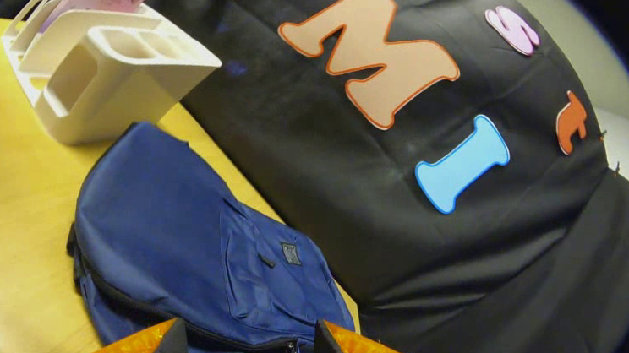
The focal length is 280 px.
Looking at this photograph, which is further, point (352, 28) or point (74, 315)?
point (352, 28)

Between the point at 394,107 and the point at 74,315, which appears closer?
the point at 74,315

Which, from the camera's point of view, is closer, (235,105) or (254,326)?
(254,326)

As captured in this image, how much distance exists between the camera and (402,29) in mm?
552

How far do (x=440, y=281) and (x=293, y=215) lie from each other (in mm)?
498

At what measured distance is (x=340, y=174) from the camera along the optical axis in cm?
66.0

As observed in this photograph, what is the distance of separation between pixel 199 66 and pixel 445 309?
956 mm

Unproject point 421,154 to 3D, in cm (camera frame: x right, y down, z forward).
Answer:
(26.6, -6.8, 63.3)

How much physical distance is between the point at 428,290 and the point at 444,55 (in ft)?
2.405

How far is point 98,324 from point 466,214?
2.563 ft

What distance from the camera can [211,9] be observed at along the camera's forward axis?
587 millimetres

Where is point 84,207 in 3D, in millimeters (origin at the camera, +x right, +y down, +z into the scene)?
(-169, 20, 145)

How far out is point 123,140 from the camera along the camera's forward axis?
0.210m

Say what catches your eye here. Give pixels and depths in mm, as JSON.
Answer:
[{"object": "white bookshelf", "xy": [116, 68], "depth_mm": 193}, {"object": "black cloth wall", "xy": [479, 279], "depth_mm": 677}, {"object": "blue schoolbag", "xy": [200, 263], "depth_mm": 219}]

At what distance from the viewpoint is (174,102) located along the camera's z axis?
374 millimetres

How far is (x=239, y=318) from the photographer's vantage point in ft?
0.638

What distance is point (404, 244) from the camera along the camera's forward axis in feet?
2.230

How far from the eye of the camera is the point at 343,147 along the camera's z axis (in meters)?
0.647
